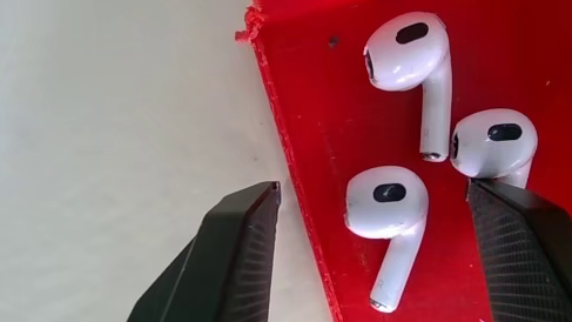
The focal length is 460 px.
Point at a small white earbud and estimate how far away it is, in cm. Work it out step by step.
Location: (385, 196)
Endpoints: (381, 310), (389, 166)
Apparent size = sqrt((389 - 381)**2 + (310 - 166)**2) = 144 px
True size ~ 3.7 cm
Depth = focal length * true size / apparent size = 460 * 3.7 / 144 = 11.8 cm
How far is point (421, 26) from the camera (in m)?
0.106
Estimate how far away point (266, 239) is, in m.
0.085
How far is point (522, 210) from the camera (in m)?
0.078
